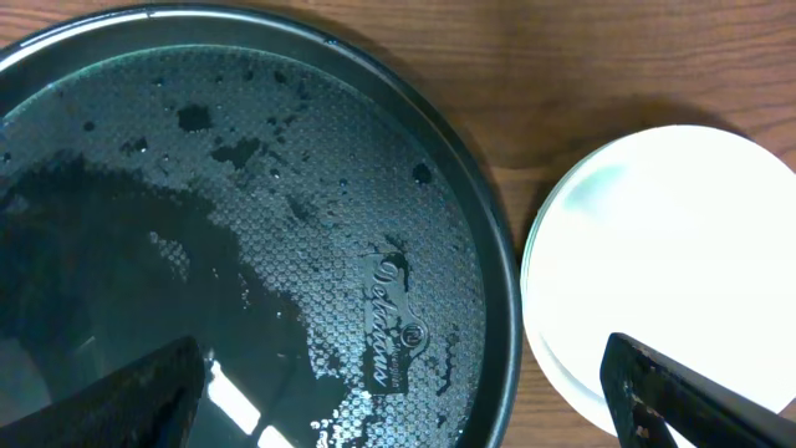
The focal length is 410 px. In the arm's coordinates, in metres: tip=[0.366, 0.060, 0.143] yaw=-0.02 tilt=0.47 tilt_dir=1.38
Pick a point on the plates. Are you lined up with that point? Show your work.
Plates: at (404, 373)
Where the gripper would land: (374, 288)
Offset right in the image ≈ 0.019 m
Offset up in the image ≈ -0.053 m
Image right, in the arm's axes = (cos(yaw), sin(yaw)) = (cos(-0.02), sin(-0.02)) = (1.000, -0.020)
Image up, in the arm's axes = (-sin(yaw), cos(yaw)) = (0.020, 1.000)
Move = offset right · image right + offset up · image up = 0.019 · (1.000, -0.020) + (-0.053) · (0.020, 1.000) = (0.018, -0.053) m
Goal = tip + move = (0.366, 0.060) + (0.018, -0.053) = (0.384, 0.007) m
Distance to move = √(0.018² + (-0.053)²) = 0.056 m
Lined up (within 0.02 m)? 0.056 ≥ 0.02, so no
